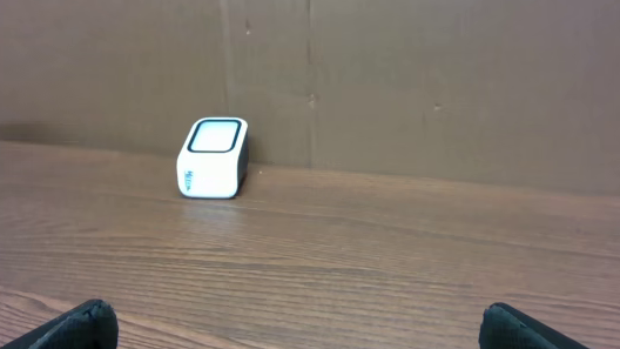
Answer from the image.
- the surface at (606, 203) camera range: 0.529 meters
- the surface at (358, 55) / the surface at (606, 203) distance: 0.402 meters
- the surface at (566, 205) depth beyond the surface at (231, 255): 0.097 meters
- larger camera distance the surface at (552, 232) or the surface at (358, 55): The surface at (358, 55)
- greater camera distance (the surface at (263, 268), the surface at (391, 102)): The surface at (391, 102)
